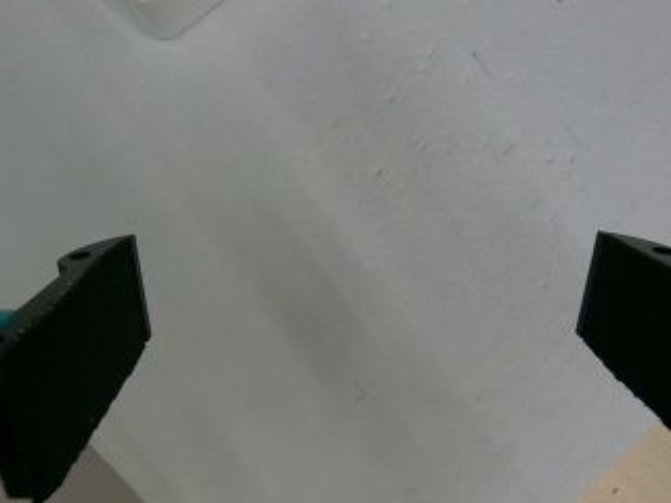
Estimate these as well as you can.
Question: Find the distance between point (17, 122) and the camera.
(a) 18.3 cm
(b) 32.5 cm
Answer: a

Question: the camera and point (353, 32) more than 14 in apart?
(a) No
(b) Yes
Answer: a

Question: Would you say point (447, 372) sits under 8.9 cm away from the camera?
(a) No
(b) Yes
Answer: a

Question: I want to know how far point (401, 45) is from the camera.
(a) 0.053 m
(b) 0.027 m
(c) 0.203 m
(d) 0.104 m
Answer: c

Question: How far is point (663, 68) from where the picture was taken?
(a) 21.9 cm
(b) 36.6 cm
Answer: a

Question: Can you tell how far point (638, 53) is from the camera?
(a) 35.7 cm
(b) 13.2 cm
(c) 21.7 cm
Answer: c

